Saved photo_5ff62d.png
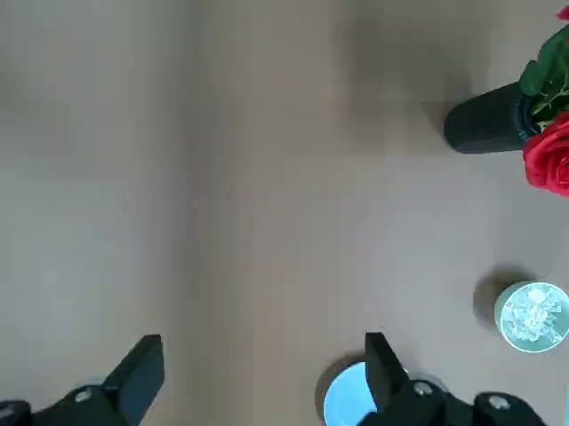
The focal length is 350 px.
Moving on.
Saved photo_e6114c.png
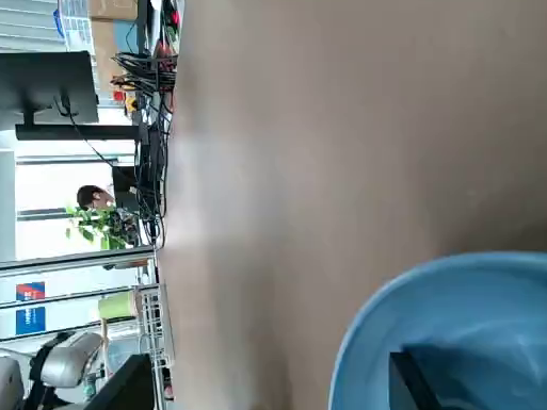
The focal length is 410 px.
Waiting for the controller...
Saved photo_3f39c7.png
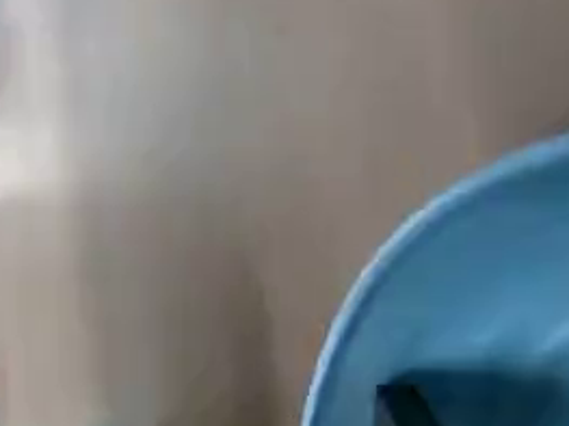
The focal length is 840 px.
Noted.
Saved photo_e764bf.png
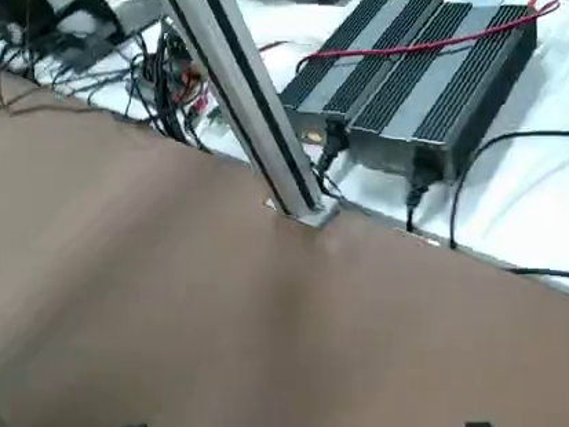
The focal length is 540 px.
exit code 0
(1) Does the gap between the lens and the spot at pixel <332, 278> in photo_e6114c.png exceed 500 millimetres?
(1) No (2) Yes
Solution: 1
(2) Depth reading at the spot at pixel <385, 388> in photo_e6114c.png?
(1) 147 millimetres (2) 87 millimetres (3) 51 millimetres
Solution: 1
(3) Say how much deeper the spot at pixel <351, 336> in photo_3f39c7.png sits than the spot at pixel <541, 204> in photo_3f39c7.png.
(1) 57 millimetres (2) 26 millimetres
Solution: 2
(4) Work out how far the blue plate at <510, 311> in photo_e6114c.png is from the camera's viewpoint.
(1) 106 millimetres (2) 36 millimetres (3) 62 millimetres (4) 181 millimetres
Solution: 1
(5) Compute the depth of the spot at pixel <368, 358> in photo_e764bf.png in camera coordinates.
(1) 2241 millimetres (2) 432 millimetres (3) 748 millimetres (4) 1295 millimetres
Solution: 2
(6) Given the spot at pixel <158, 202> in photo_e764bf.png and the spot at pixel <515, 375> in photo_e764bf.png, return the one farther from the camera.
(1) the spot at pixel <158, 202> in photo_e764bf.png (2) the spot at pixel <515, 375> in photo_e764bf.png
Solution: 1
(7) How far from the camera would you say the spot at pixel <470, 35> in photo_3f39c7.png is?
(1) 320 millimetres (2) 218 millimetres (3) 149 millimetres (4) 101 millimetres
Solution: 3
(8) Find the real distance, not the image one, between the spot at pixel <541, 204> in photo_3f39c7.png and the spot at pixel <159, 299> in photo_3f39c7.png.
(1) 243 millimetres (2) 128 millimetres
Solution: 1
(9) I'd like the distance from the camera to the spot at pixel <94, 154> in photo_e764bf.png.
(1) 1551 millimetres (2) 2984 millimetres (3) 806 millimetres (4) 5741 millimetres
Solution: 3
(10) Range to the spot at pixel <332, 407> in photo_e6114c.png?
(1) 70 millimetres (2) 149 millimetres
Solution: 2
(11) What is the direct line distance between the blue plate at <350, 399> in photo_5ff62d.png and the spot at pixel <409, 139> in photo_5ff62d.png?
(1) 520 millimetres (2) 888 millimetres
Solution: 1
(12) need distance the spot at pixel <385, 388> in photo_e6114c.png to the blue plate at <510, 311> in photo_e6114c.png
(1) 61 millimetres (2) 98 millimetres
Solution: 1
